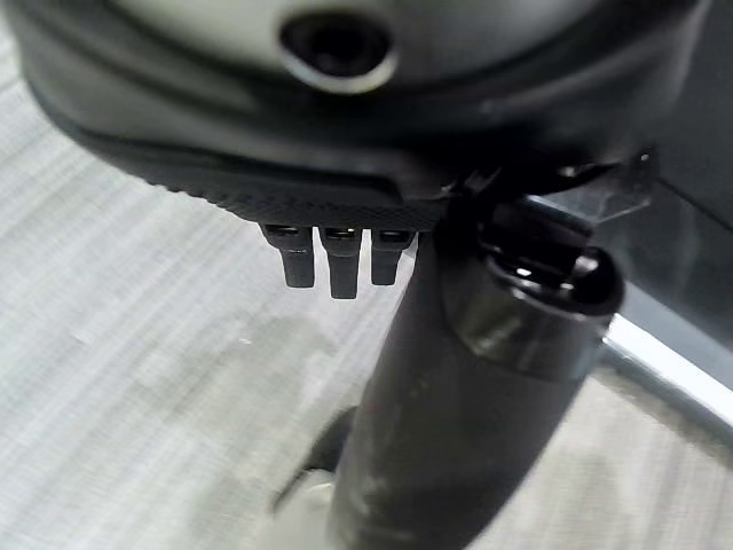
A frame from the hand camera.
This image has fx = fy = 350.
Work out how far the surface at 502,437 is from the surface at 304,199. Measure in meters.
0.057 meters
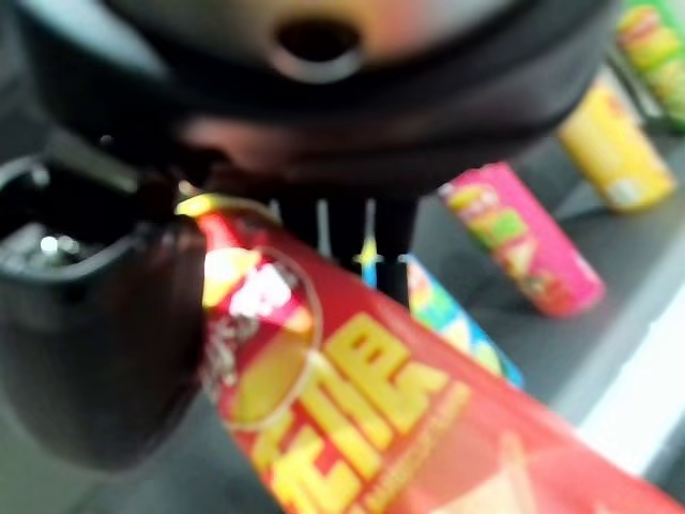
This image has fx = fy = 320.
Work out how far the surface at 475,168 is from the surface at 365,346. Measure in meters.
0.040 meters
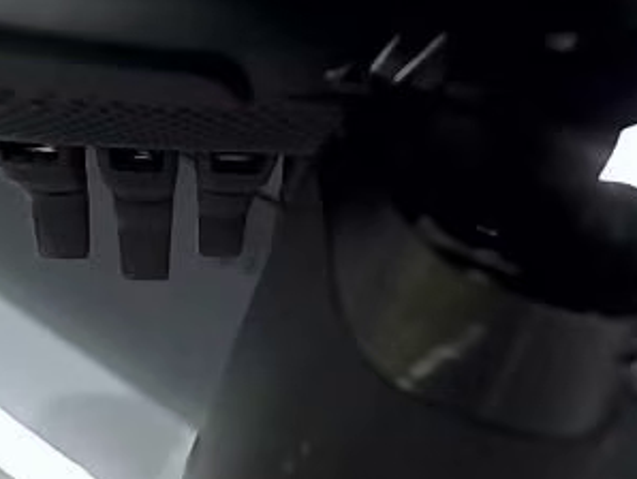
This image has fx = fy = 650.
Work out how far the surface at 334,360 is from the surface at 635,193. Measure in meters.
0.037 meters
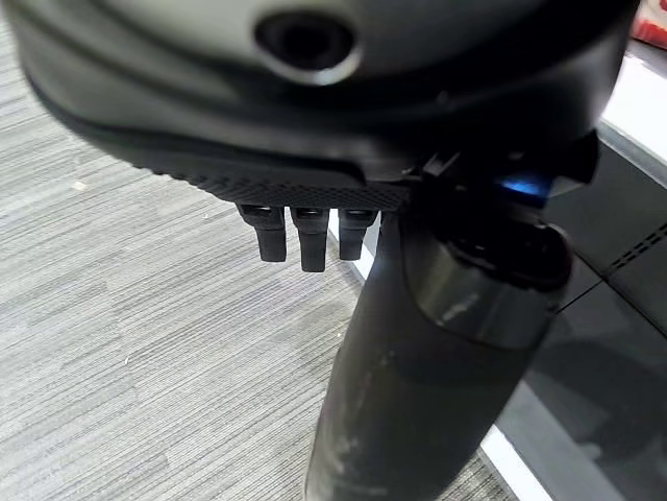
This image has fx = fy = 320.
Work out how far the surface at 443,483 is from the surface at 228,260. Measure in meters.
0.660 meters
